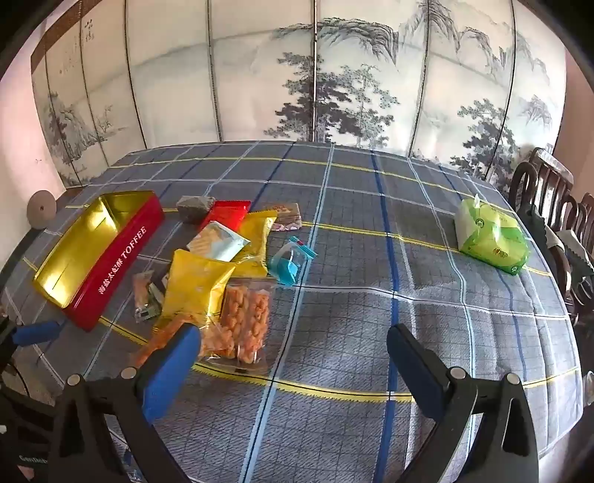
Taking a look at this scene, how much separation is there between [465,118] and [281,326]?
123.1 centimetres

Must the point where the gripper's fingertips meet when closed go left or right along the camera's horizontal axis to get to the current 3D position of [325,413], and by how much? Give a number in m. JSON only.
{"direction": "right", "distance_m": 0.026}

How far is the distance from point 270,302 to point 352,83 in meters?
0.97

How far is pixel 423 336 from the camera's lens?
0.639 ft

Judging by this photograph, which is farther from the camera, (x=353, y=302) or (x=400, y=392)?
(x=353, y=302)

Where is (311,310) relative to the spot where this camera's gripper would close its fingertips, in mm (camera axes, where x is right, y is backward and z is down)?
(17, -95, 18)

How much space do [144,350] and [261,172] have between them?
14.95 inches

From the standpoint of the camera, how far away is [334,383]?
17.1 cm

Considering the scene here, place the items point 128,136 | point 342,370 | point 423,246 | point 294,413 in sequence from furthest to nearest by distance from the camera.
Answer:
point 128,136 > point 423,246 > point 342,370 > point 294,413

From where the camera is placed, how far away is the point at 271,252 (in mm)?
281

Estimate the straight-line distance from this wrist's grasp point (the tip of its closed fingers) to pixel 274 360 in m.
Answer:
0.08

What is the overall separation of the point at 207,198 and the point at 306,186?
0.17m

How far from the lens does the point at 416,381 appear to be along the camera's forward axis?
0.07 metres

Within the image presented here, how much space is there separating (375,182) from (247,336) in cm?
37.2

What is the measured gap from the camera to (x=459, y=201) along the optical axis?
1.264 ft

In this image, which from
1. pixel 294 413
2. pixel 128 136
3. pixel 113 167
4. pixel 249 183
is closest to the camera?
pixel 294 413

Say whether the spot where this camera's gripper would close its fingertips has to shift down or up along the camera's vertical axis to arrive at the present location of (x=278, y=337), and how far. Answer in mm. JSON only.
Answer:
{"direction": "down", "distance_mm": 39}

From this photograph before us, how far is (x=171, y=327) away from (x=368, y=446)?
7.81 inches

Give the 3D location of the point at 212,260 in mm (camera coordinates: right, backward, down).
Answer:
(-81, -221, 4)

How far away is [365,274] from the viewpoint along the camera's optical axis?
254 mm

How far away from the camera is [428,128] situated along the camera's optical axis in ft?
2.73

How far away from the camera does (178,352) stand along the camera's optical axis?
0.08 meters

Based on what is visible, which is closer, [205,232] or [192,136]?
[205,232]

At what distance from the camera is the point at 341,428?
144 mm

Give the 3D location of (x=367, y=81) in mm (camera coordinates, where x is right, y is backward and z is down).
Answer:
(319, -725, -749)

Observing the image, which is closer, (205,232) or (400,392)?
(400,392)

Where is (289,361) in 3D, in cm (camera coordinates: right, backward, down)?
(-0.3, -18.3, 9.0)
